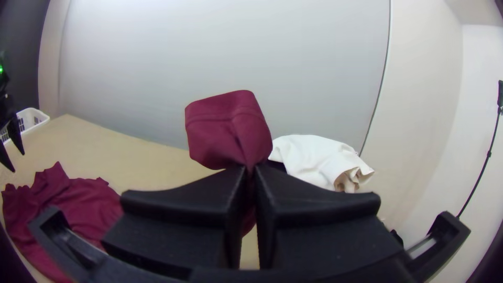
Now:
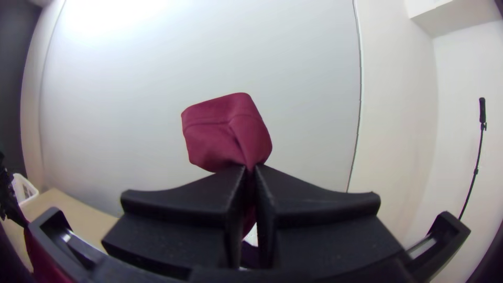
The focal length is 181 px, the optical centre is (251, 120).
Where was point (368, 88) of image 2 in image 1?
[395, 42]
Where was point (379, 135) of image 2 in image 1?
[402, 92]
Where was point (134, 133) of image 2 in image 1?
[162, 48]
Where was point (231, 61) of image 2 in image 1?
out of view
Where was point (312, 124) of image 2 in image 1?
[339, 59]
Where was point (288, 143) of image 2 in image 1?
[315, 72]
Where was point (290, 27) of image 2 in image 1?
out of view
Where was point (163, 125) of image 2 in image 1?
[193, 40]
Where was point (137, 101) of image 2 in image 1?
[169, 19]
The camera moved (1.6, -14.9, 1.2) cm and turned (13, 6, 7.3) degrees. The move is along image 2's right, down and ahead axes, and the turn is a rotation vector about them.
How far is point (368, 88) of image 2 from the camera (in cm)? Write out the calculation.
In image 1: (395, 42)
Lens distortion: too large to triangulate
Estimated depth: about 70.9 cm
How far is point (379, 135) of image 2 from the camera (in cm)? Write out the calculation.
In image 1: (402, 92)
Lens distortion: too large to triangulate
Estimated depth: about 73.6 cm
